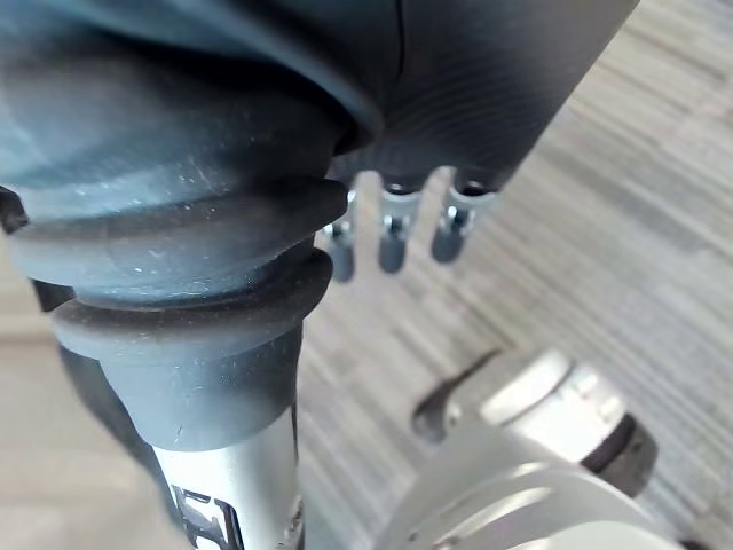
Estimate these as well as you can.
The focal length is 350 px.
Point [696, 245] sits 473mm from the camera.
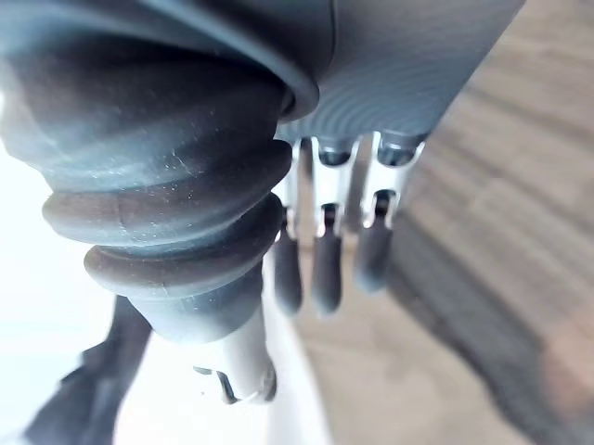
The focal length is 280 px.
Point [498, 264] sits 578mm from the camera.
